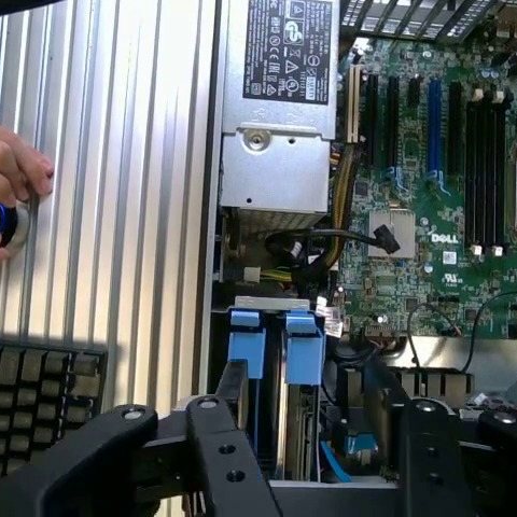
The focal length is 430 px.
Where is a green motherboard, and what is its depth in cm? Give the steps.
Position in the image: (450, 275)
Edge pixels: (478, 307), (486, 52)
Apparent size = sqrt((486 - 478)^2 + (307 - 52)^2) = 255 px
Actual size: about 25.3 cm
Depth = focal length * actual size / apparent size = 430 * 25.3 / 255 = 42.7 cm
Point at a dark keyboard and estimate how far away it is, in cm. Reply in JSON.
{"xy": [17, 397], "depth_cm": 35.6}
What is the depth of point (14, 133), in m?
0.400
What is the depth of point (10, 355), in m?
0.356
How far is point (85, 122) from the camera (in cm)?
40.6
